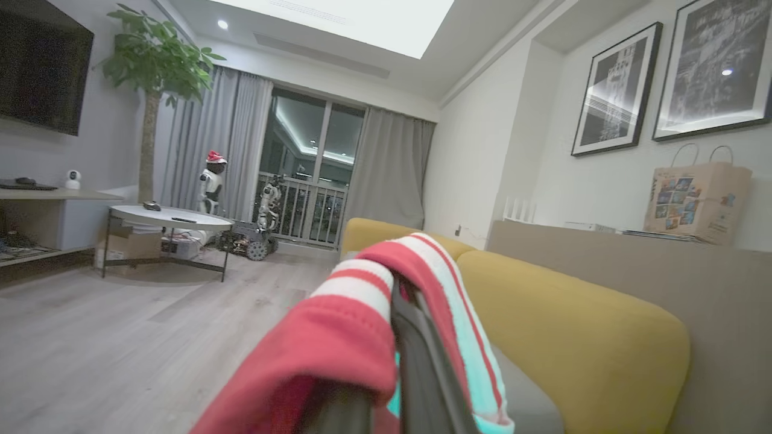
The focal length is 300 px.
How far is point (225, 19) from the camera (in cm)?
321.3
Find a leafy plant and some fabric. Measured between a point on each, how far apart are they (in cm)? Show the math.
Leafy plant: pixel (157, 62), depth ≈ 233.6 cm
Fabric: pixel (392, 152), depth ≈ 399.1 cm
Gap in the image plane ≈ 194.0 cm
Depth gap = 399.1 − 233.6 = 165.5 cm
Straight-line distance = √(gap in the image plane² + depth gap²) = √(194.0² + 165.5²) = 255.0 cm
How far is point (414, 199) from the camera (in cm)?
395.2
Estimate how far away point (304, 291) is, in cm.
251.7
